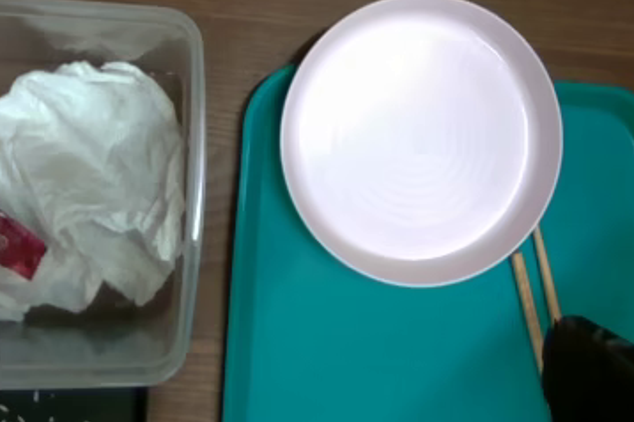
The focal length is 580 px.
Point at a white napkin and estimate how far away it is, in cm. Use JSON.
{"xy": [80, 149], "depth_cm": 34.9}
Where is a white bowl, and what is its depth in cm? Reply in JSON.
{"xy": [422, 121], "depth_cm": 39.0}
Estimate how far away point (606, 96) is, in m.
0.414
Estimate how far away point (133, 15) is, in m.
0.288
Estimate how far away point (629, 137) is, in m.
0.422
